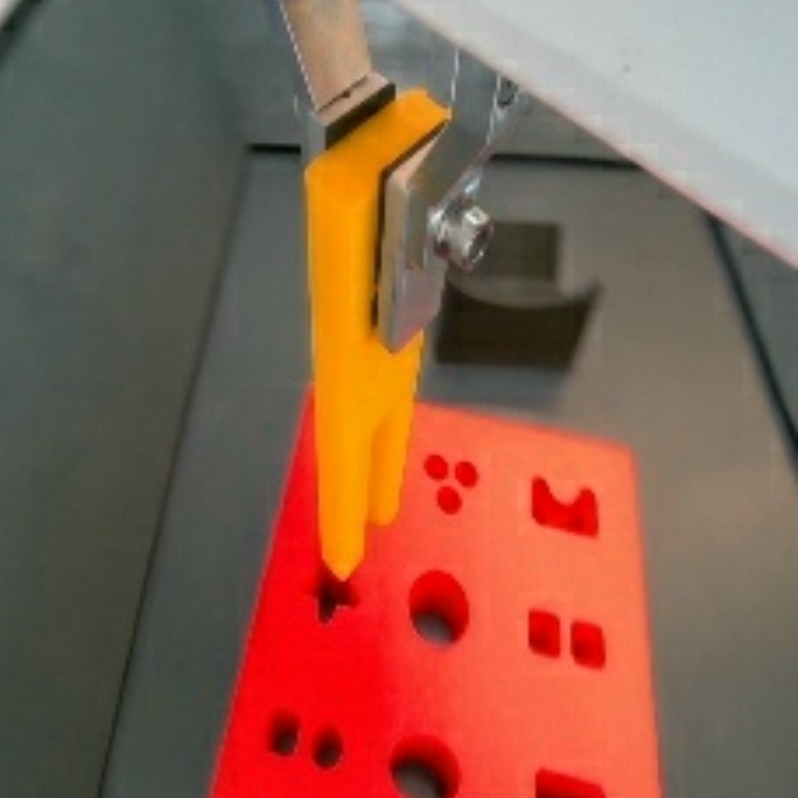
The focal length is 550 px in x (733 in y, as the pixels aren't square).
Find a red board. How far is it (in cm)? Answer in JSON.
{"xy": [523, 701], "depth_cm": 30.4}
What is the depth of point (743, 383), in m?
0.464
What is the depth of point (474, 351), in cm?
46.8
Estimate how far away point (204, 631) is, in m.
0.375
